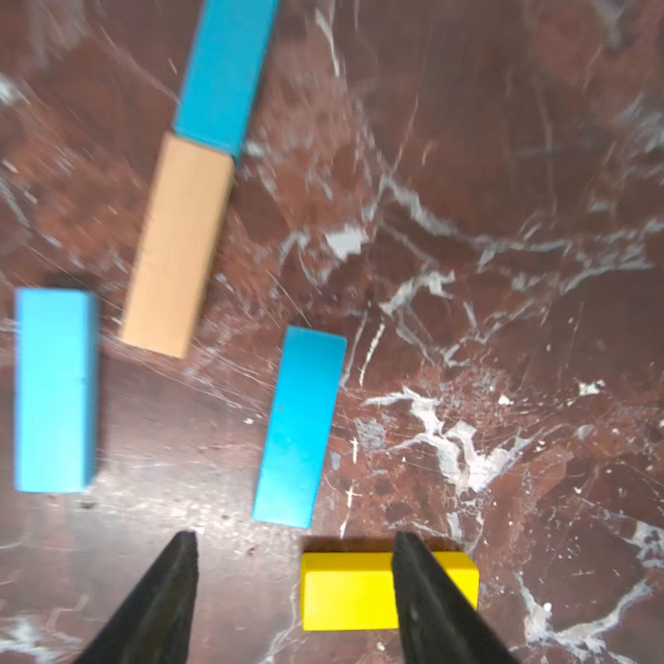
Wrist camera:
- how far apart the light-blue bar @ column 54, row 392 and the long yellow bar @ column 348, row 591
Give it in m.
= 0.168
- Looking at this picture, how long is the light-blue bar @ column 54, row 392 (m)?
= 0.088
